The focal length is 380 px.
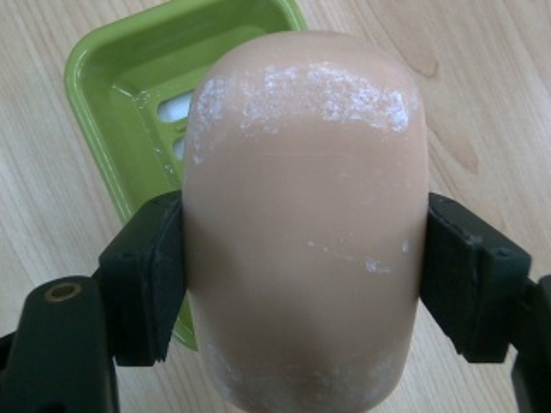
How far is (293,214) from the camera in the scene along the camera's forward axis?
0.074 meters

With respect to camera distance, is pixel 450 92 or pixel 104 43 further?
pixel 450 92

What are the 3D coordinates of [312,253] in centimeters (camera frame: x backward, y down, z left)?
(-7.5, 0.9, -0.7)

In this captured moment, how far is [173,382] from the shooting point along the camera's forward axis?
17.1 centimetres

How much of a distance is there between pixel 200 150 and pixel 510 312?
0.068 metres

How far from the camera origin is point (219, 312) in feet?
0.268

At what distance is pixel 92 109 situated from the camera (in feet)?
0.449

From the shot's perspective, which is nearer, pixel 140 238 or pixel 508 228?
pixel 140 238

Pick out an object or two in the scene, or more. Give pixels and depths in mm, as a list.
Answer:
- green soap dish (136,78): 159 mm
- pale peach soap bar (303,224): 74 mm

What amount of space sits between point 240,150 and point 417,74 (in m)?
0.142

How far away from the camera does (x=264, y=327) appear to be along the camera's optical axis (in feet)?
0.259

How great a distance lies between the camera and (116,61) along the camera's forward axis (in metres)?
0.147

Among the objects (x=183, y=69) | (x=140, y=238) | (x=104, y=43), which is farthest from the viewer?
(x=183, y=69)

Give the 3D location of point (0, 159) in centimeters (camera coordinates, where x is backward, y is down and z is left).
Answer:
(-16.6, -2.1, 12.2)

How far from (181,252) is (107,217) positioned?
9.9cm

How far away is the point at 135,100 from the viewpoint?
162 millimetres

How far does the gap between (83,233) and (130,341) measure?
11.7 cm

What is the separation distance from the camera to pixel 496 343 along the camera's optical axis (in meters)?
0.071
